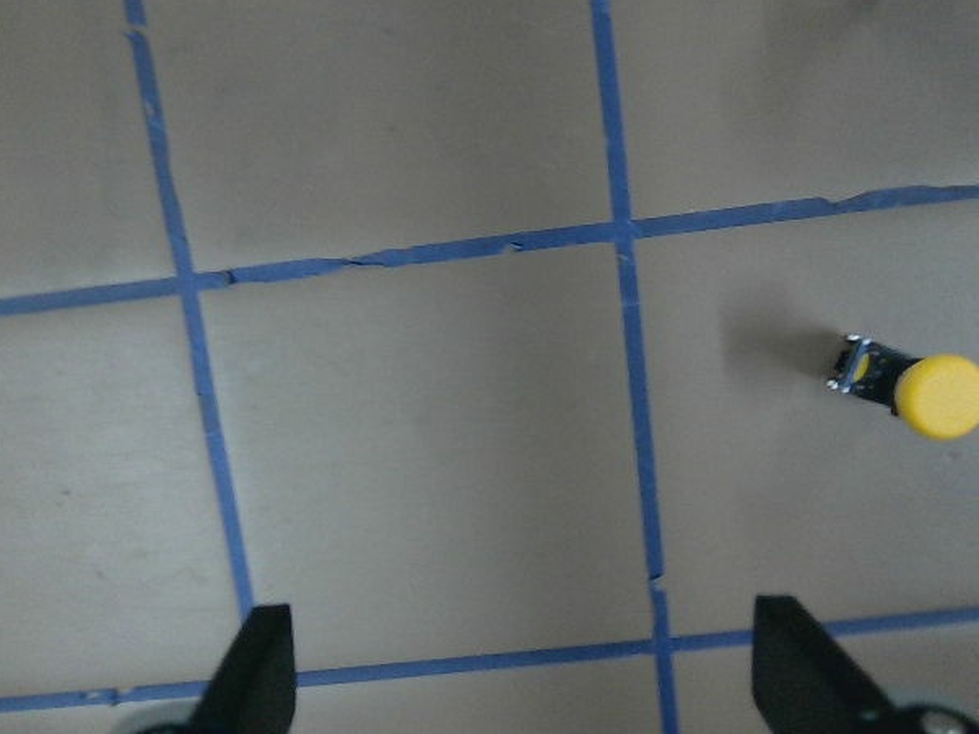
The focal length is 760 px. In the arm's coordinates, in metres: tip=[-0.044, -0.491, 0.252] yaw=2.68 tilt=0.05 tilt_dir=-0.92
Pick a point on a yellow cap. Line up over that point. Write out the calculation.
Yellow cap: pixel (937, 391)
Going straight down, the gripper lands at: (505, 404)
Gap right in the image ≈ 0.188 m
Gap up in the image ≈ 0.015 m
Image right, in the arm's axes = (cos(yaw), sin(yaw)) = (cos(2.68), sin(2.68)) = (-0.895, 0.445)
Image up, in the arm's axes = (-sin(yaw), cos(yaw)) = (-0.445, -0.895)
Move = gap right × image right + gap up × image up = 0.188 × (-0.895, 0.445) + 0.015 × (-0.445, -0.895) = (-0.175, 0.070) m
Goal = tip + move = (-0.044, -0.491) + (-0.175, 0.070) = (-0.219, -0.421) m
Length of the move = √((-0.175)² + 0.070²) = 0.188 m
Already lined up (within 0.02 m)? 0.188 ≥ 0.02, so no
